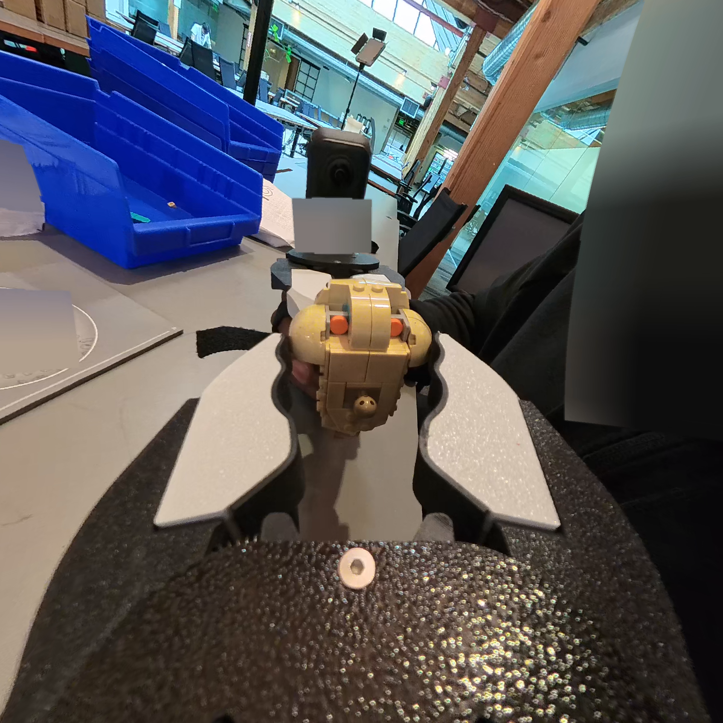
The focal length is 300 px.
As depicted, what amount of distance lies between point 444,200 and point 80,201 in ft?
3.30

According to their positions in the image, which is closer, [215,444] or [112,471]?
[215,444]

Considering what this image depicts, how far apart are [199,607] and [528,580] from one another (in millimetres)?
50

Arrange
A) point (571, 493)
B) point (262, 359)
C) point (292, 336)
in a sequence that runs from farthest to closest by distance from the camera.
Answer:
point (292, 336), point (262, 359), point (571, 493)

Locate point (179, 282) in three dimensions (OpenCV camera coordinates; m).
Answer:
(-0.199, -0.086, 0.332)

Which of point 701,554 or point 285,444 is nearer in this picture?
point 285,444

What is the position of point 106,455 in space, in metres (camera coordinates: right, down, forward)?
(-0.152, 0.056, 0.181)

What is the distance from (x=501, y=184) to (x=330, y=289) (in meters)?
4.98

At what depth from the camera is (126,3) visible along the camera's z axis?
4296 mm

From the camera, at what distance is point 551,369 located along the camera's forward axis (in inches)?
10.65

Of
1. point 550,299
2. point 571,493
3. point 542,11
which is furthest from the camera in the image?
point 542,11

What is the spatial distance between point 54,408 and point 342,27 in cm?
719.5

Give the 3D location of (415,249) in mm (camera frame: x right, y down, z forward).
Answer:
(176, -362, 983)

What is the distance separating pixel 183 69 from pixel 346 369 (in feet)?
3.13

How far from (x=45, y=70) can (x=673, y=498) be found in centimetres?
74.6

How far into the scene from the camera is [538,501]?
2.48 inches

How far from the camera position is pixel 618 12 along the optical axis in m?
3.21

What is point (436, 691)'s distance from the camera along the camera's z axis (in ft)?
0.12

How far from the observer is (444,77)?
496.3 cm

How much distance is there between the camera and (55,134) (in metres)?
0.25

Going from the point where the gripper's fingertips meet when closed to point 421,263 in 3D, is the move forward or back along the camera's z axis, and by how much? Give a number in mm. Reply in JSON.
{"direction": "forward", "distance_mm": 1447}

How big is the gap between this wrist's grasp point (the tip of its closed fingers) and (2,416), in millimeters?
205

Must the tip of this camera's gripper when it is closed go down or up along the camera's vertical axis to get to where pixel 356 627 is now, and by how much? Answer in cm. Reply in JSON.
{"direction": "down", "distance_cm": 4.8}

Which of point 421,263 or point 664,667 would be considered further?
point 421,263

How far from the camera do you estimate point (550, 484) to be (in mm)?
66

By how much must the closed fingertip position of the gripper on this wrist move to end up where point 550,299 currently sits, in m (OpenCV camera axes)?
(0.187, -0.050, 0.156)

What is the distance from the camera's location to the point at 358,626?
0.04 meters
